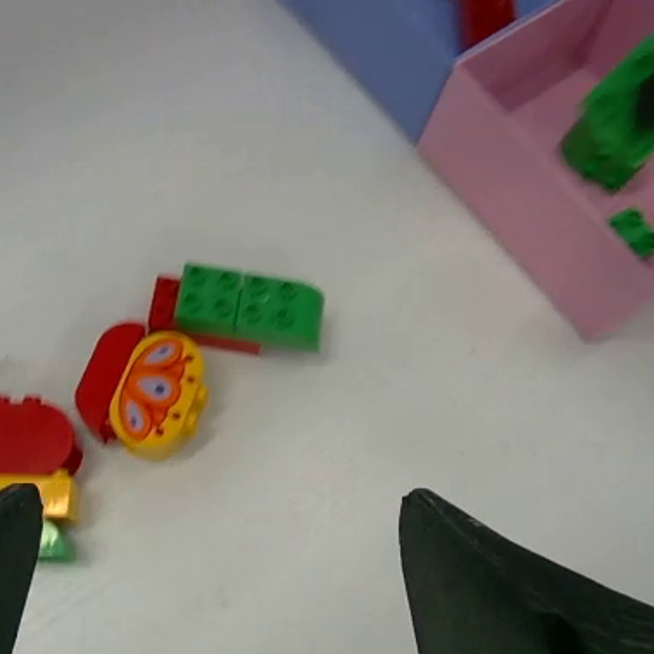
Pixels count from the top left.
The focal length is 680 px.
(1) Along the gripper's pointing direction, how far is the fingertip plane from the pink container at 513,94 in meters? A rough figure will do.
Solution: 0.37 m
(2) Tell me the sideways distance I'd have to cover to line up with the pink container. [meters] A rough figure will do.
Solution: Right 0.18 m
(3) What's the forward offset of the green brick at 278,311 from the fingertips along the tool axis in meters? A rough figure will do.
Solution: 0.19 m
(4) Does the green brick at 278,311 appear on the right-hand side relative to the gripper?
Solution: Yes
